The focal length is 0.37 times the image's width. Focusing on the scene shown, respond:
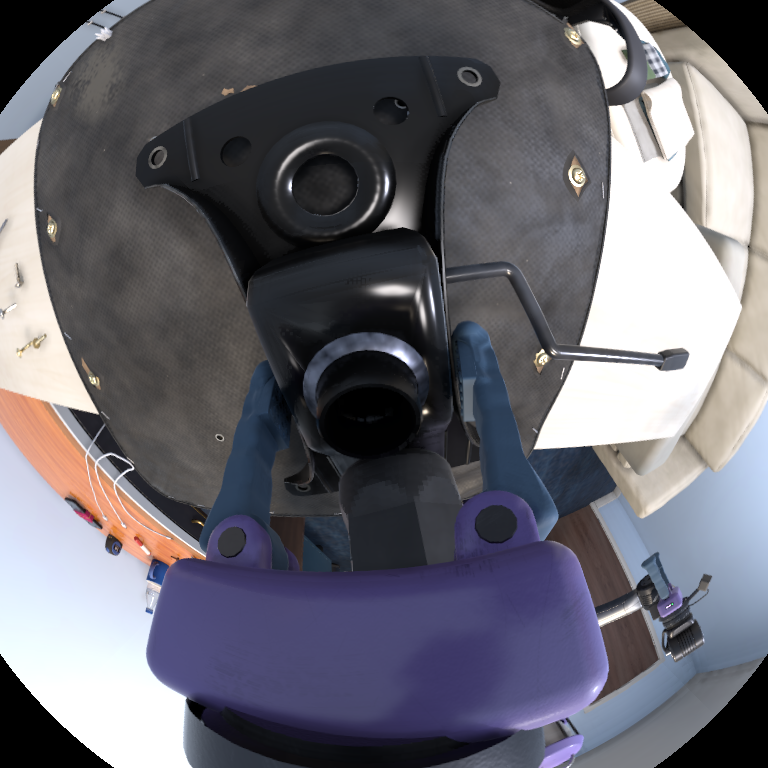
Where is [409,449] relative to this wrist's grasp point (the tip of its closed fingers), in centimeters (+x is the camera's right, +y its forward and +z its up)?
(2.1, 0.4, -4.2)

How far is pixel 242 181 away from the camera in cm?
9.4

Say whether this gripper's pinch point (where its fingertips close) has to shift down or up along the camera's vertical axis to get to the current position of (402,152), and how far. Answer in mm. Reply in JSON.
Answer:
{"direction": "up", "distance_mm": 94}

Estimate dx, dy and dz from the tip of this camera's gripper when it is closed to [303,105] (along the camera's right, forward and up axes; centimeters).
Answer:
(-2.8, -5.8, 11.4)

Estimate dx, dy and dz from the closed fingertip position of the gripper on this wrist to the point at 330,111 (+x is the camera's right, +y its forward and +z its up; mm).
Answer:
(-16, -54, 110)

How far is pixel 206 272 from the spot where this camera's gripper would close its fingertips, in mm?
124

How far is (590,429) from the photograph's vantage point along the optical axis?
0.390 metres

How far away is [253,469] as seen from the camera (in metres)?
0.085

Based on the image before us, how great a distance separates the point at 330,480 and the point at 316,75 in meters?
0.256

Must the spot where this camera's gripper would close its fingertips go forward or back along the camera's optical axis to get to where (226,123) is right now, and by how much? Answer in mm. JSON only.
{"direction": "back", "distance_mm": 61}

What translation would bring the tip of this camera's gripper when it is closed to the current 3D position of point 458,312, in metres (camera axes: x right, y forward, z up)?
(0.059, 0.049, 0.040)

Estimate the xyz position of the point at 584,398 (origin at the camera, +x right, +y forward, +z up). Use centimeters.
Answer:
(29.5, 34.3, -2.1)

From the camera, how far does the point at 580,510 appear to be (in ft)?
7.498

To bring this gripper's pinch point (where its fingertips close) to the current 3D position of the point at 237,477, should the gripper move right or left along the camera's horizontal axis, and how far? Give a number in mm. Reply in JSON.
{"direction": "left", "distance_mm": 39}

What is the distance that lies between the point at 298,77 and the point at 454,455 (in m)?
0.256

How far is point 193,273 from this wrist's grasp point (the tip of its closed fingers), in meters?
0.133

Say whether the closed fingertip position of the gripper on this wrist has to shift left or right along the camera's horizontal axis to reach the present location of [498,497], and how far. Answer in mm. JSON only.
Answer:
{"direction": "right", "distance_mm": 33}

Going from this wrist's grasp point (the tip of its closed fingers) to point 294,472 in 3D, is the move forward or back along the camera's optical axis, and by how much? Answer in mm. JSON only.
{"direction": "forward", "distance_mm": 127}

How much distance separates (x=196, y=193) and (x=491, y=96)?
0.149m

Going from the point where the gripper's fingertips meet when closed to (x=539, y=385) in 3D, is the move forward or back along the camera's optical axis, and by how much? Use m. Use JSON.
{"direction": "forward", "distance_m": 0.095}
